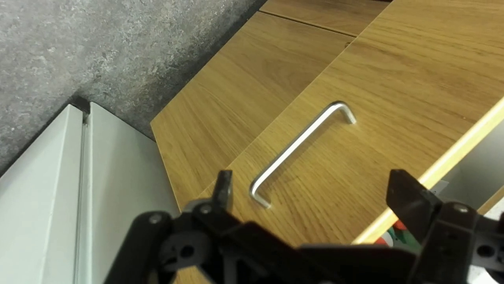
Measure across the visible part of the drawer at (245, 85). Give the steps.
Real span ~ 45.2 cm
Edge pixels: (165, 166), (306, 24)
Apparent span = sqrt((306 - 165)**2 + (166 - 24)**2) = 200 px
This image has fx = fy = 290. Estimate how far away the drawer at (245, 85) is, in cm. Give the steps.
Depth = focal length * real span / apparent span = 290 * 45.2 / 200 = 65.5 cm
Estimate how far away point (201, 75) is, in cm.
82.4
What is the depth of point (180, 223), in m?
0.11
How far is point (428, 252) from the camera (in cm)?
8.4
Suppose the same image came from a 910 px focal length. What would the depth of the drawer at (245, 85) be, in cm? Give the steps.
Depth = focal length * real span / apparent span = 910 * 45.2 / 200 = 205.7 cm
